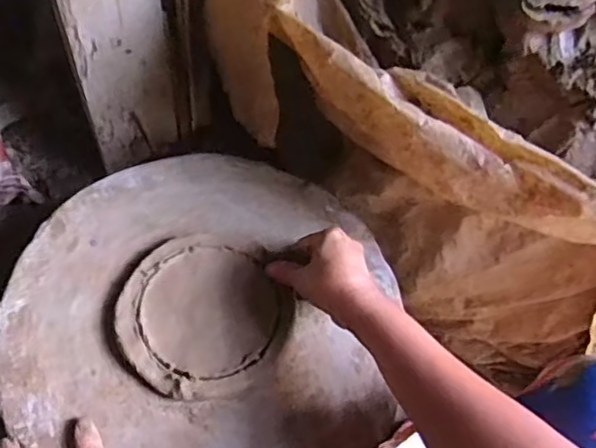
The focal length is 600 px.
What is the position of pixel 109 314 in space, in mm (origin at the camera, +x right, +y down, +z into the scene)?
(-165, 79, 521)

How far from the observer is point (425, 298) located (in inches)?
26.41

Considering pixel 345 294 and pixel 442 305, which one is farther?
pixel 442 305

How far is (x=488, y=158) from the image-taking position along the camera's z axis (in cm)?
45.1

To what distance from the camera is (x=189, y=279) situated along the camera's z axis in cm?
53.8

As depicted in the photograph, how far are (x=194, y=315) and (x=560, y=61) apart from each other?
356 mm

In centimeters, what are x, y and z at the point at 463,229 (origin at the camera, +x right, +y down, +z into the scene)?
(15.4, 0.5, 56.6)

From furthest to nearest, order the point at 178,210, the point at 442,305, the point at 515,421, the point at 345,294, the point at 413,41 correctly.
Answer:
1. the point at 442,305
2. the point at 178,210
3. the point at 413,41
4. the point at 345,294
5. the point at 515,421

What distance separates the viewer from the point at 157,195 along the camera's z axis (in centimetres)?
59.9

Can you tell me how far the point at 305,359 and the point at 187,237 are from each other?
155 millimetres

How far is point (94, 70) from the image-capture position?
0.62 metres

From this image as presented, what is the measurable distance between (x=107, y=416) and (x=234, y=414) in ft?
0.34

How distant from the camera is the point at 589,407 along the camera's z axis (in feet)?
1.26

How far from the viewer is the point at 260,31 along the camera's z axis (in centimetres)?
52.9

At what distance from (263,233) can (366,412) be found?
0.19m

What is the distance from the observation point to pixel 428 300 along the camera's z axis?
0.67m

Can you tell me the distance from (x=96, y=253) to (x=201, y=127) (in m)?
0.28

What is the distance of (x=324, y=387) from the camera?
20.21 inches

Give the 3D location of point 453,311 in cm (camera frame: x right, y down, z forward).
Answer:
(17.2, 9.7, 67.0)

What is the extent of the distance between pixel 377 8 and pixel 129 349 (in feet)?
1.18

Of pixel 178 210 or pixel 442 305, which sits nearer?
pixel 178 210

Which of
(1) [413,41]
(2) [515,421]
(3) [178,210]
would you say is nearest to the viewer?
(2) [515,421]

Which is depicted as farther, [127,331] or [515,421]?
[127,331]
